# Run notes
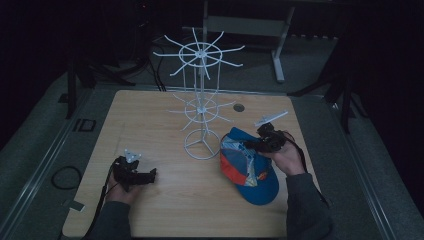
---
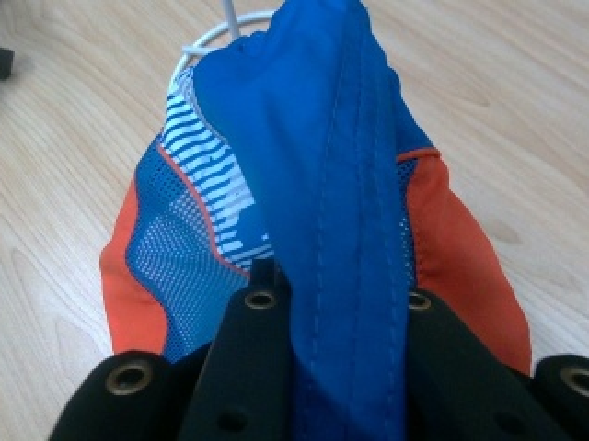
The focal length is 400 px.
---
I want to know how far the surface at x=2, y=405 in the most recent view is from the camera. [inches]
8.5

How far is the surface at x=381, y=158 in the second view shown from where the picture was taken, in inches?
3.7

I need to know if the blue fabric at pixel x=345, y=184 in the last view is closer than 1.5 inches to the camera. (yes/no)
No.

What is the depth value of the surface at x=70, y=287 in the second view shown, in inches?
9.4

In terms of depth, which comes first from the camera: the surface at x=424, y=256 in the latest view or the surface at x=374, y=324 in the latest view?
surface at x=374, y=324 in the latest view

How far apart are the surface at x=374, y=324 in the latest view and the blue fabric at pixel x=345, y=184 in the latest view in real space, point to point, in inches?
1.2

